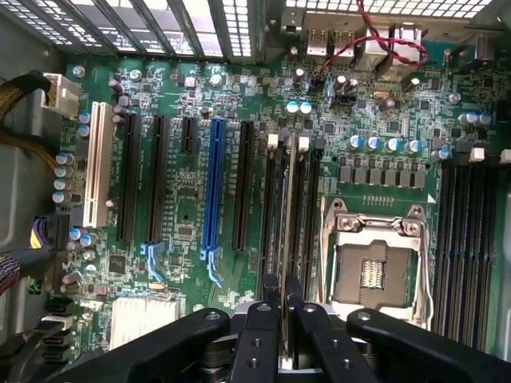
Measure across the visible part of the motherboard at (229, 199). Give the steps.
True size ≈ 31.4 cm
Edges: (56, 202), (504, 195)
Apparent size = sqrt((504 - 56)^2 + (202 - 195)^2) = 448 px
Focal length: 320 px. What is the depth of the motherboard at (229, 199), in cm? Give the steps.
Distance = focal length * true size / apparent size = 320 * 31.4 / 448 = 22.4 cm
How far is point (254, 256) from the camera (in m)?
0.22
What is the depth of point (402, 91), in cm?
22.1
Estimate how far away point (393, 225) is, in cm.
21.7
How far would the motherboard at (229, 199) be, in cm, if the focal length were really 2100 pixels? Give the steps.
Distance = focal length * true size / apparent size = 2100 * 31.4 / 448 = 147.2 cm
